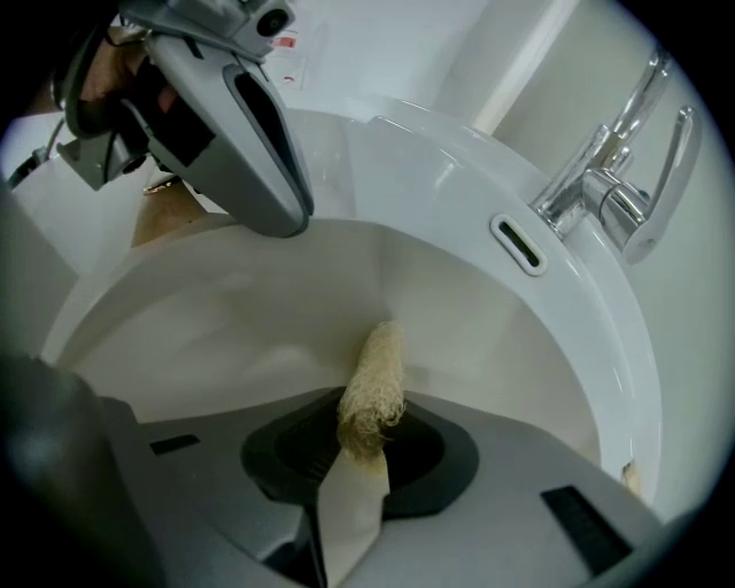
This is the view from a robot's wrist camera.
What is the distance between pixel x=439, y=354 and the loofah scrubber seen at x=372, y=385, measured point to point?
~68 millimetres
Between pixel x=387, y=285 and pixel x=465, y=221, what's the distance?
~89 millimetres
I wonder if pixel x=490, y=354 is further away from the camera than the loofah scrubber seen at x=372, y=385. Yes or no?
Yes
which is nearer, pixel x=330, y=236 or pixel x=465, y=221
Pixel x=330, y=236
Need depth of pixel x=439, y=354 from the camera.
~128 millimetres
